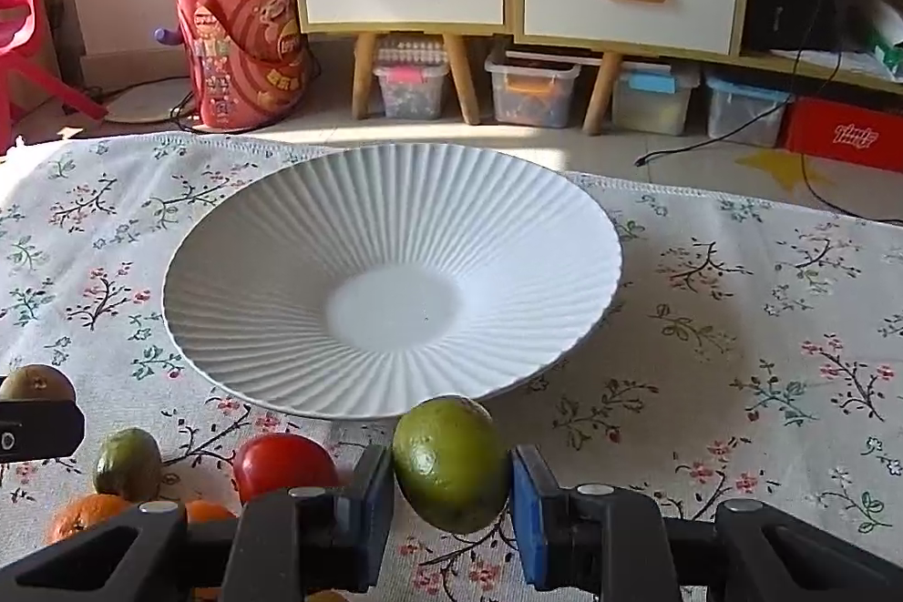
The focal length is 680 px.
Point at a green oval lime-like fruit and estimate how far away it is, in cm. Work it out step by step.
Location: (453, 464)
Opposite edges: (422, 402), (484, 527)
Apparent span = √((484 - 422)² + (527 - 402)²) = 140 px
Physical span ≈ 2.9 cm
Distance from the camera = focal length · physical span / apparent span = 680 · 2.9 / 140 = 14.1 cm
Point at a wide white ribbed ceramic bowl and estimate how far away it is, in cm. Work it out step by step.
Location: (273, 314)
Opposite edges: (166, 324), (616, 232)
Apparent span = √((616 - 166)² + (324 - 232)²) = 459 px
Physical span ≈ 20.3 cm
Distance from the camera = focal length · physical span / apparent span = 680 · 20.3 / 459 = 30.1 cm
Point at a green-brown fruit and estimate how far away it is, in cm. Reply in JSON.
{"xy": [128, 462], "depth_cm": 23.2}
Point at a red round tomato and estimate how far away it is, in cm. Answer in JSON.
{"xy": [284, 466], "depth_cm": 22.6}
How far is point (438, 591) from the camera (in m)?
0.22
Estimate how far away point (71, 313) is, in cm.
33.2
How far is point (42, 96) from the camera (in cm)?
145.9
